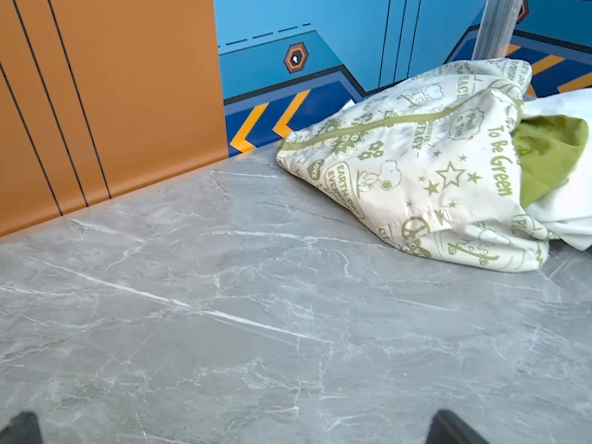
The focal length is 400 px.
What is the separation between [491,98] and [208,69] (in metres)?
0.361

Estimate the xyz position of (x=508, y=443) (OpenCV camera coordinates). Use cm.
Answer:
(15.8, 15.6, 33.3)

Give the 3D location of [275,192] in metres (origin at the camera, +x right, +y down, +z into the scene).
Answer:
(-0.033, -0.040, 0.560)

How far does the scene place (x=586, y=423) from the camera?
34.8 centimetres

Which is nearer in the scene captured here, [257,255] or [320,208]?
[257,255]

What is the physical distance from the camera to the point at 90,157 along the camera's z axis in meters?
0.524

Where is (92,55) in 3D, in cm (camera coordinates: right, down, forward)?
(-25.8, -19.6, 46.2)

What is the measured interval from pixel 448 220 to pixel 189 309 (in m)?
0.278

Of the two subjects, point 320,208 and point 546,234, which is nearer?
point 546,234

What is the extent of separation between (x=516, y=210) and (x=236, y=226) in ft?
0.980

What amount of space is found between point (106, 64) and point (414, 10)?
54.3 cm

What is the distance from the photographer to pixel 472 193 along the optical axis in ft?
1.346

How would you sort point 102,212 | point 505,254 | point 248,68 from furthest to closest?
1. point 248,68
2. point 102,212
3. point 505,254

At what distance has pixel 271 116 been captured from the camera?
0.669m

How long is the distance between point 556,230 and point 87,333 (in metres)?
0.484

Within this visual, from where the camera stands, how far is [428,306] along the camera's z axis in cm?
42.2

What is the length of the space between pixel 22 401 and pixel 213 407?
0.564 ft

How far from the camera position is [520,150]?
0.435 meters

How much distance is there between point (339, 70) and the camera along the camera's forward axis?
70.4 cm

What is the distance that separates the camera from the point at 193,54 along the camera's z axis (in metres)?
0.537

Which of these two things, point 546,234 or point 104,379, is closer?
point 104,379

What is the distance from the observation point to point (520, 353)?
15.32 inches

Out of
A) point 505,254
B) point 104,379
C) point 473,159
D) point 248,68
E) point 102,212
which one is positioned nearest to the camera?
point 104,379
